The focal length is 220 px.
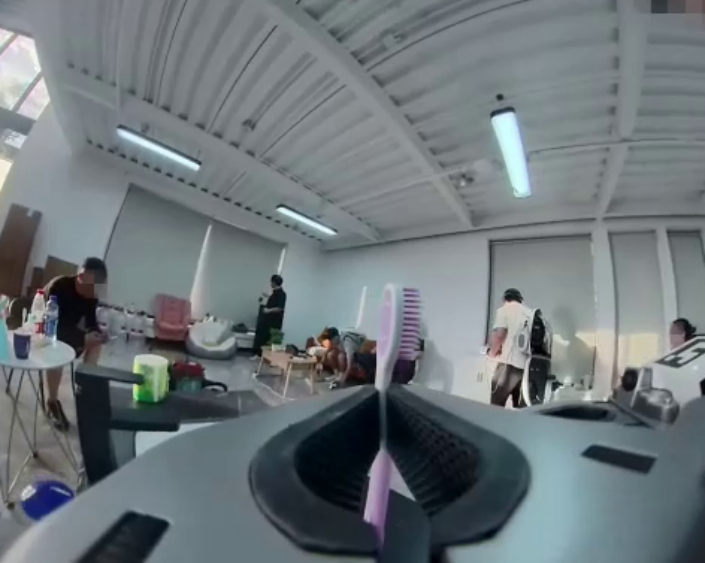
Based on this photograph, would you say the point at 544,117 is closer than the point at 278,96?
Yes

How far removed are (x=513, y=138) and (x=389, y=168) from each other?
1.564 meters

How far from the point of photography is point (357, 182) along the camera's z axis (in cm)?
309.0

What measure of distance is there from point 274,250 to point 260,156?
2619mm

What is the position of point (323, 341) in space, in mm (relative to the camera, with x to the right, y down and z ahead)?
(-593, 1189, 4428)

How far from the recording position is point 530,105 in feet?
4.035

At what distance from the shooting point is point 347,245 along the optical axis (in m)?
5.097

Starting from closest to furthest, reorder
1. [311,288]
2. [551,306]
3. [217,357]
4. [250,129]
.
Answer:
[250,129]
[551,306]
[217,357]
[311,288]

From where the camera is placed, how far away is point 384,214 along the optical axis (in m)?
3.874

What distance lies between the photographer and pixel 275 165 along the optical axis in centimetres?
291.6

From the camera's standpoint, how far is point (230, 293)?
176.63 inches

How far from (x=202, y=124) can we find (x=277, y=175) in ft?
3.905

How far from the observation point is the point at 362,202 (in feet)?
11.782

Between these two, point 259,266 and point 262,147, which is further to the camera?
point 259,266

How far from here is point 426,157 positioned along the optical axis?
2.037m

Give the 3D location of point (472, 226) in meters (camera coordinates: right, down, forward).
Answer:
(1.918, -0.903, 3.245)

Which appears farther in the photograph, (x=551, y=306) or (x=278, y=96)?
(x=551, y=306)

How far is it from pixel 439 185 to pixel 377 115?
1.169 metres

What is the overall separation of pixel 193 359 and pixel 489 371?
425.7cm

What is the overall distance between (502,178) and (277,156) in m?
2.901

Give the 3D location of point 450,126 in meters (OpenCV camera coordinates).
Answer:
(0.888, -1.488, 1.752)

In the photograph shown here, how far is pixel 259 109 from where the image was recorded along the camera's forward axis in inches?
77.18

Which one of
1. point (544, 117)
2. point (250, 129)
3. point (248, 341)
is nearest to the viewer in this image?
point (544, 117)
